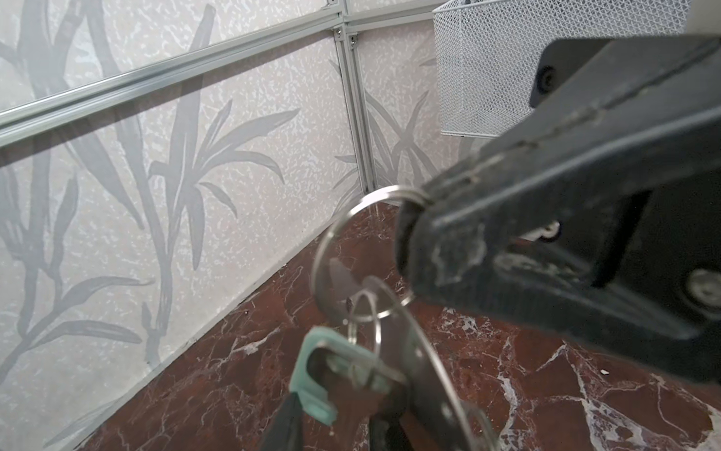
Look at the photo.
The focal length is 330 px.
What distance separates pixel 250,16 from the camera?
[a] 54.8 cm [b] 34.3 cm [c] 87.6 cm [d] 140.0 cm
a
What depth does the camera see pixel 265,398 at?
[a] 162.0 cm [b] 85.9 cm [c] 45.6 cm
c
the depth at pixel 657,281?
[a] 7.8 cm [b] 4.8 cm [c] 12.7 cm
a
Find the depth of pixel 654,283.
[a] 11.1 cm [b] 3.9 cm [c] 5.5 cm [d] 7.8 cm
d
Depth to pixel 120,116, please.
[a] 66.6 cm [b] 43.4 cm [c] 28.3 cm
b
